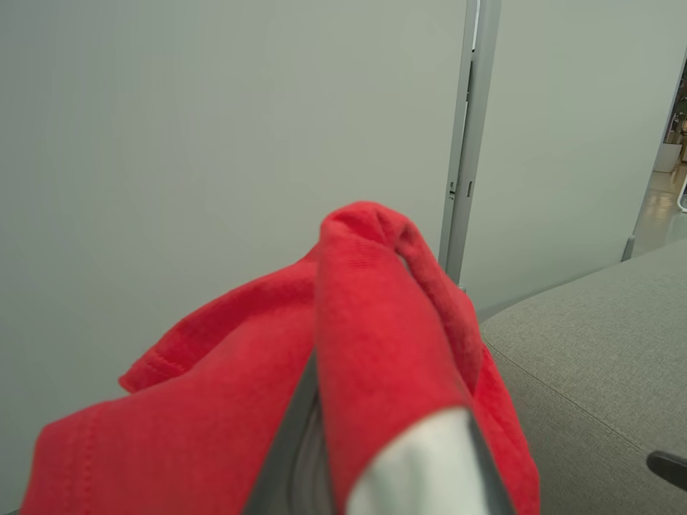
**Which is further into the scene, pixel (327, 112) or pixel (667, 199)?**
Pixel (667, 199).

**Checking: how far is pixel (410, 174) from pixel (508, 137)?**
274 mm.

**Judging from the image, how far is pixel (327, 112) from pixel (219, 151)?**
171 mm.

